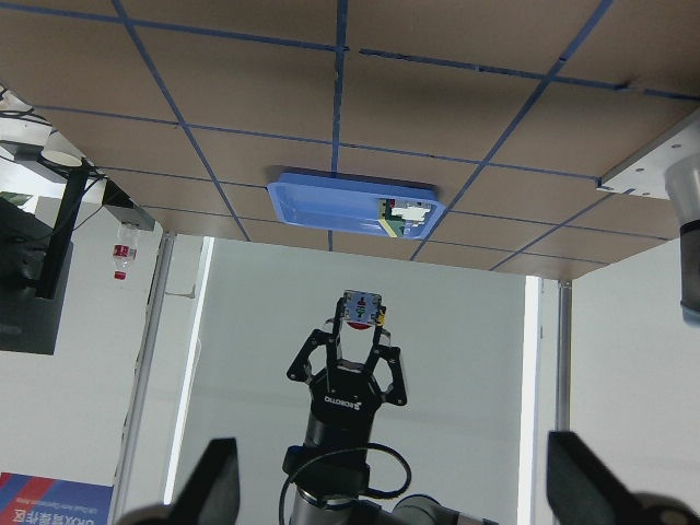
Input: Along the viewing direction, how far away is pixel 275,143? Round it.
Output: About 0.8 m
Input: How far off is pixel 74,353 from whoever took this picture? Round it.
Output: About 2.5 m
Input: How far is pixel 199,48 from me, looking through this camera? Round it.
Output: About 0.6 m
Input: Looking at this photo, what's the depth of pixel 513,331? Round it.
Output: About 2.6 m
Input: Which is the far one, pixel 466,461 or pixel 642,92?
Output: Pixel 466,461
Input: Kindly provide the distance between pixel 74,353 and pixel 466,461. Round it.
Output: About 2.0 m
